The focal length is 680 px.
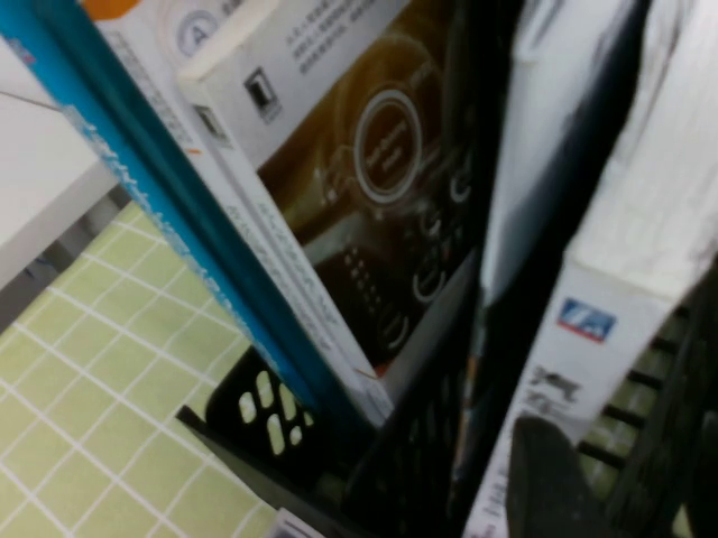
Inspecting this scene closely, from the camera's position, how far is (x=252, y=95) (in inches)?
7.26

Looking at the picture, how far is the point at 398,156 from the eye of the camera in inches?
9.46

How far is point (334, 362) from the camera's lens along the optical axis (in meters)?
0.29

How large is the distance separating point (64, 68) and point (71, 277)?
0.42 metres

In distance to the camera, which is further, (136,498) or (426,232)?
(136,498)

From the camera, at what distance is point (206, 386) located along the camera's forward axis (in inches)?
17.93

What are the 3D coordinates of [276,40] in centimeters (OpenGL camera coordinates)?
(-2.0, 6.4, -18.4)

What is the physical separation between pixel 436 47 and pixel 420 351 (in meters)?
0.12

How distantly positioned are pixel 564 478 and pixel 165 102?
0.492 ft

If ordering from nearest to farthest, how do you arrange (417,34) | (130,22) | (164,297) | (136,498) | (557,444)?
(557,444), (130,22), (417,34), (136,498), (164,297)

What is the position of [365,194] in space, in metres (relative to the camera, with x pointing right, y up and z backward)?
(0.005, 0.029, -0.233)

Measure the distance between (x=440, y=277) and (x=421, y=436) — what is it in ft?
0.23

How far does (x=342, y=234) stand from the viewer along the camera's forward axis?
230 millimetres

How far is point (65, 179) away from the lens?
71.5 cm

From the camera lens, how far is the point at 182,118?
193 mm

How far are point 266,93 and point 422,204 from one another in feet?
0.30

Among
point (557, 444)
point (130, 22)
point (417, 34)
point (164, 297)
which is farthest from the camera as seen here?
point (164, 297)

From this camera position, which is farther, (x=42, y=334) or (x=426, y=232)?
(x=42, y=334)

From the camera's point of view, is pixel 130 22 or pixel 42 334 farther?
pixel 42 334

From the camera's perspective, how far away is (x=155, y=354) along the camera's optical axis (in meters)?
0.49

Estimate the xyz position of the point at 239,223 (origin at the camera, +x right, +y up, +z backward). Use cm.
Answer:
(-3.8, 1.8, -23.0)

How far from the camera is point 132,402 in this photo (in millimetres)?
467

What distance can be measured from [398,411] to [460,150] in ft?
0.35
